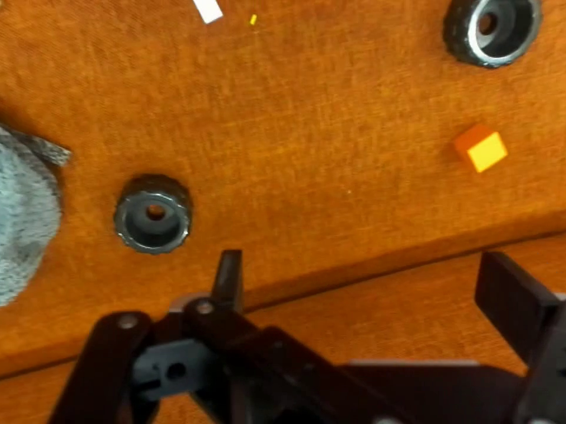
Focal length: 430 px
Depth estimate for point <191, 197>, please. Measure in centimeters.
35 centimeters

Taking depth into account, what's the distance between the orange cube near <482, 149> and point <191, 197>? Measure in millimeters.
238 millimeters

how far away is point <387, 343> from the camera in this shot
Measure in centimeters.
37 centimeters

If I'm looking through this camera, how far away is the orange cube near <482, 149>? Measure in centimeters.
35 centimeters

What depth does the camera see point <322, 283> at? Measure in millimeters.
411 millimeters

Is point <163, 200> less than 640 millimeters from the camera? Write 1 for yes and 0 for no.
1

